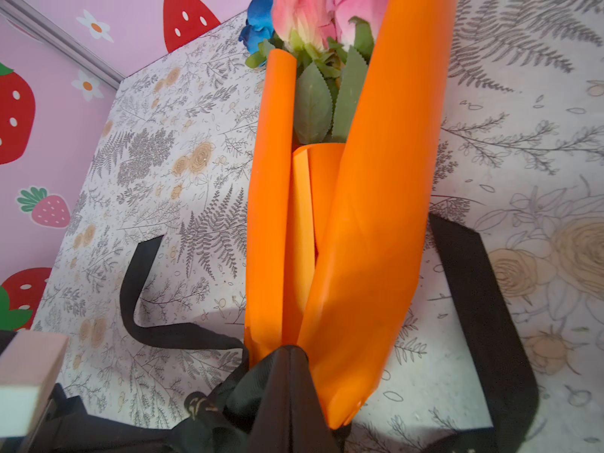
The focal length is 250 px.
Point (197, 154) and point (524, 174): which one is nearer to the camera?

point (524, 174)

Report the depth value at point (535, 339). In cm, please.

14.3 cm

Which would the camera see as farther away: point (182, 279) or point (534, 339)?

point (182, 279)

What distance separates point (375, 373) from the camera? In cm, please.

14.3 cm

How far off is point (414, 49) from whoever took this picture? In cm, please.

12.6 cm

Determine the distance from point (524, 174) to point (375, 373). In cm, please.

14.6 cm

Point (197, 154) is how far from point (534, 339)? In cm, please.

36.3 cm

